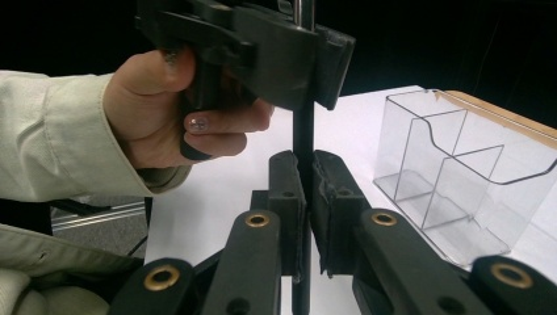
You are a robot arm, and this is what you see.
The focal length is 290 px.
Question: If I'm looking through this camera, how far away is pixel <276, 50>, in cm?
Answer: Approximately 9 cm

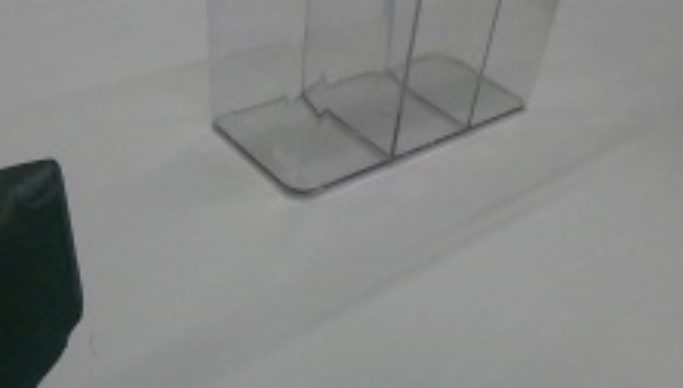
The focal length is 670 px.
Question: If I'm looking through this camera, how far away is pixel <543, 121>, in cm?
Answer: Approximately 29 cm

